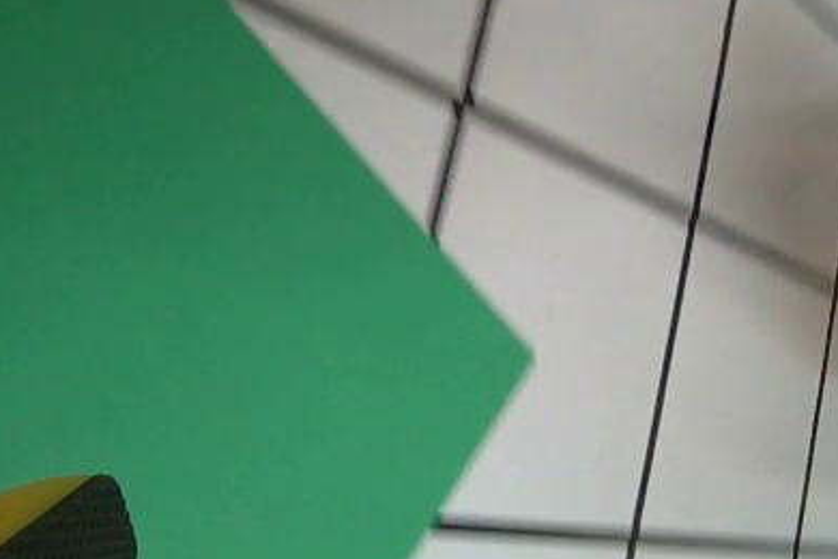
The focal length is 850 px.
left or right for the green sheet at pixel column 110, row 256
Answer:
left
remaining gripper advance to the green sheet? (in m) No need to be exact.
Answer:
0.06 m
